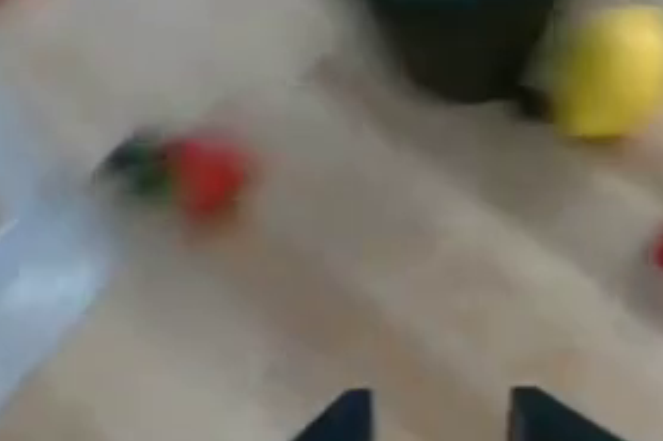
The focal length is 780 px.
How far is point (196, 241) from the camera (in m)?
0.325
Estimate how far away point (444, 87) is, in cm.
31.3
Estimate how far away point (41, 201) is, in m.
0.339
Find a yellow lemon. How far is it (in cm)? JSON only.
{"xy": [618, 72], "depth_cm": 28.9}
